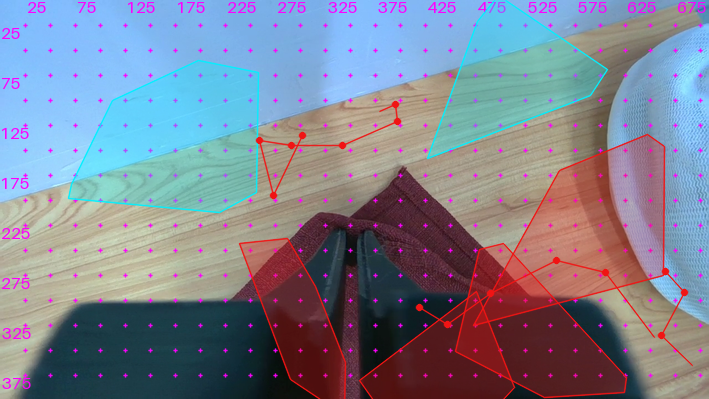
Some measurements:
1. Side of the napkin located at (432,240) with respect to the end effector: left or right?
right
